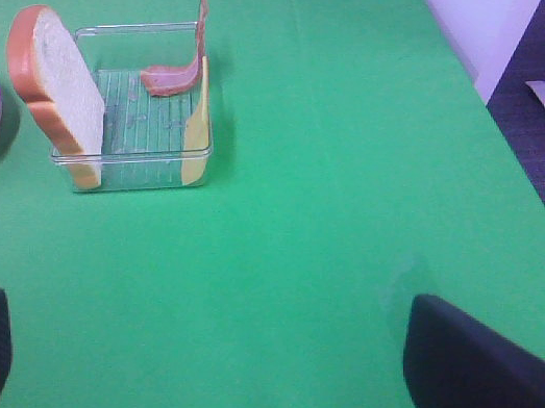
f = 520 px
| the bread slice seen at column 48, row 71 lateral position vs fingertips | Left by 12cm. |
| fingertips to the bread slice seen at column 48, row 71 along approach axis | 30cm. |
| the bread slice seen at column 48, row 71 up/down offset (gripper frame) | Up by 2cm. |
